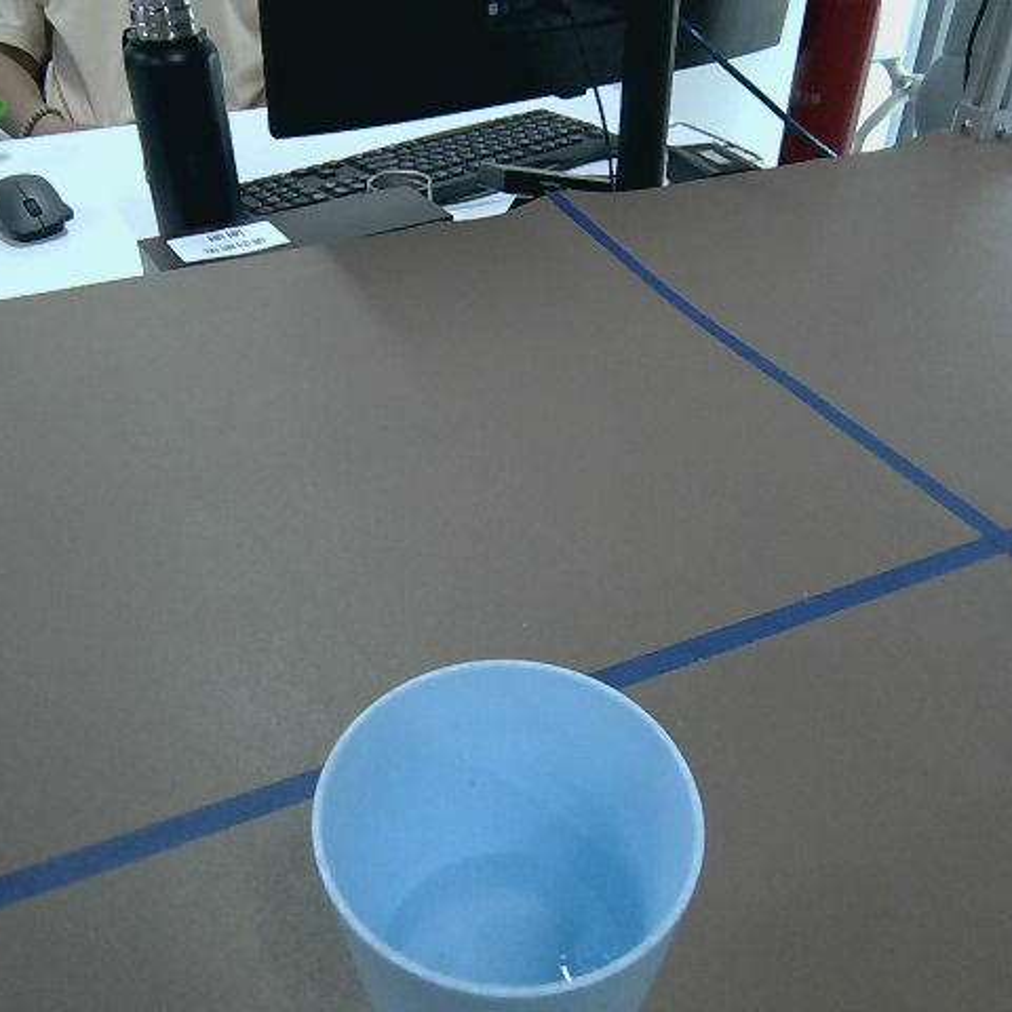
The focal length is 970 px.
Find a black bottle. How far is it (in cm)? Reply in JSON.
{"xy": [173, 74], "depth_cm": 70.7}
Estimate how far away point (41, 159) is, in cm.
108.2
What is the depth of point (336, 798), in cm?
20.7
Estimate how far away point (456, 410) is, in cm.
47.2
